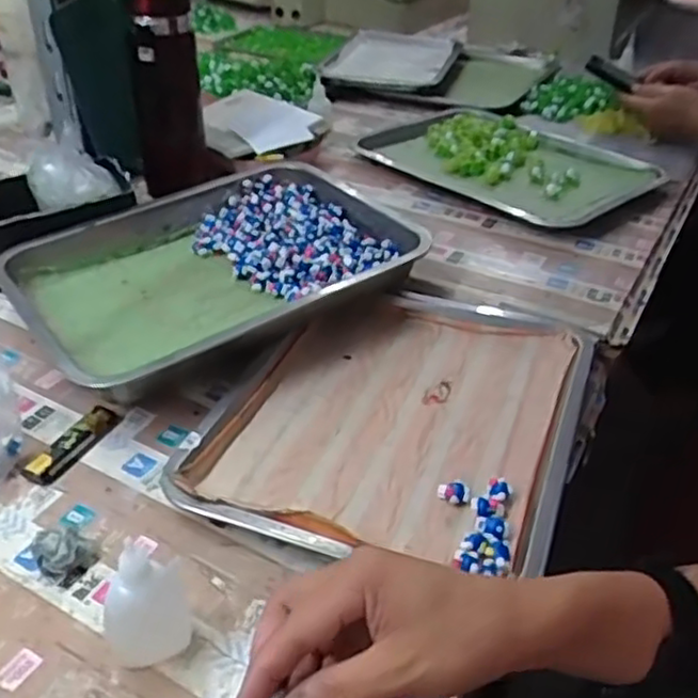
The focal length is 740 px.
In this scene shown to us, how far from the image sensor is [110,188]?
717mm

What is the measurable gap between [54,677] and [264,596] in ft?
0.40

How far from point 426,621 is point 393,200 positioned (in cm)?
57.2

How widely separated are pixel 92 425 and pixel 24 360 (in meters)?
0.12

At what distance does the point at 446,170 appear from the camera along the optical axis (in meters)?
0.87

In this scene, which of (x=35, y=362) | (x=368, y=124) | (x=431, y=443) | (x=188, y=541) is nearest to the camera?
(x=188, y=541)

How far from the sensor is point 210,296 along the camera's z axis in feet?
2.26

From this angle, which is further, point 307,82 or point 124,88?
point 307,82

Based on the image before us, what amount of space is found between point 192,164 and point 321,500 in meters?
0.45

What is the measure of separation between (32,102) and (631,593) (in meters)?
0.87

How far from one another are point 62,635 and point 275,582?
5.00 inches

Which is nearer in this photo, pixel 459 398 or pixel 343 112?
pixel 459 398

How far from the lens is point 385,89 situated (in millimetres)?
1029

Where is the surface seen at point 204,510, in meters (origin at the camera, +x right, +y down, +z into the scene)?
(-0.095, 0.106, 0.485)

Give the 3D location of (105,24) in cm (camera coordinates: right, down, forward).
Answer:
(-23.4, -31.2, 70.8)

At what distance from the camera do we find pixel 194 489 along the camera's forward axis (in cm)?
51.1

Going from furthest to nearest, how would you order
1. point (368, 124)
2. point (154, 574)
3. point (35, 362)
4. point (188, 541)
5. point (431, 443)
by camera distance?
point (368, 124), point (35, 362), point (431, 443), point (188, 541), point (154, 574)

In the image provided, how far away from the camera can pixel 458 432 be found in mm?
563

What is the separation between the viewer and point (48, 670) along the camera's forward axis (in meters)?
0.41

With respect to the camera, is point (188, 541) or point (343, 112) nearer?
point (188, 541)

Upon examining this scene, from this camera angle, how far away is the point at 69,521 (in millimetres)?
496

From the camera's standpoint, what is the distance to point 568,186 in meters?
0.83

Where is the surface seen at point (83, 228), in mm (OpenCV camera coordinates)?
(-257, -116, 715)
